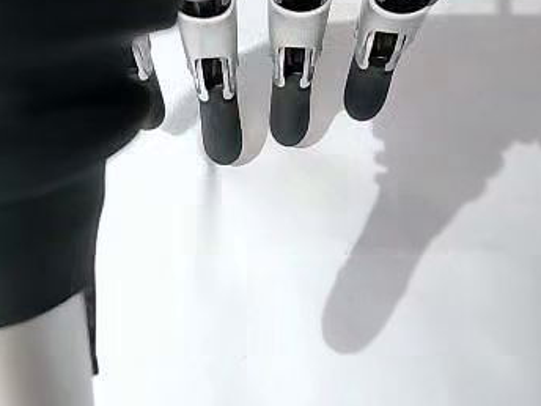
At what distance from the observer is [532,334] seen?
223 mm

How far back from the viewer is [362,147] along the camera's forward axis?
0.224m

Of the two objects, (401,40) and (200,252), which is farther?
(200,252)

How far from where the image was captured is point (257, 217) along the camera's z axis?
220 mm

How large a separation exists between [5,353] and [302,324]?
0.527 ft

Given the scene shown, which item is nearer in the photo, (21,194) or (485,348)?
(21,194)

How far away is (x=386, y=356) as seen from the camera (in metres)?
0.219

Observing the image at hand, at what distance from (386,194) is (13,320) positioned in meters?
0.180

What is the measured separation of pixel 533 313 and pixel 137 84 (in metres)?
0.212

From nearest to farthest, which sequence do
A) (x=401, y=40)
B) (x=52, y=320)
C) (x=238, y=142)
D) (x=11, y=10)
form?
(x=11, y=10) → (x=52, y=320) → (x=401, y=40) → (x=238, y=142)

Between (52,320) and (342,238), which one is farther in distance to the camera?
(342,238)

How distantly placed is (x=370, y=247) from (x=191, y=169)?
8.6 cm

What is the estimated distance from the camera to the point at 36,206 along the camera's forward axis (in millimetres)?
61

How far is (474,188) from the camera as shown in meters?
0.226

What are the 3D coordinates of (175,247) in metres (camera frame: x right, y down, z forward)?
(-0.042, 0.020, 0.217)

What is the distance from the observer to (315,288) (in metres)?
0.219

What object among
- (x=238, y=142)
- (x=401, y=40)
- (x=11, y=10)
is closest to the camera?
(x=11, y=10)

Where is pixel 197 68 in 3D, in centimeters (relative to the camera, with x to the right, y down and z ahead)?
(-2.5, -4.5, 17.2)

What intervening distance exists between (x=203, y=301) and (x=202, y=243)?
26mm

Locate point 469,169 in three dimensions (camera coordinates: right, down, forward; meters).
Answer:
(0.085, -0.014, 0.227)

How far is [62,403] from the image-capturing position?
8.6cm

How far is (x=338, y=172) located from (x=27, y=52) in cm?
18.0

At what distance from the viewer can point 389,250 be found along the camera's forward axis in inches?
8.75
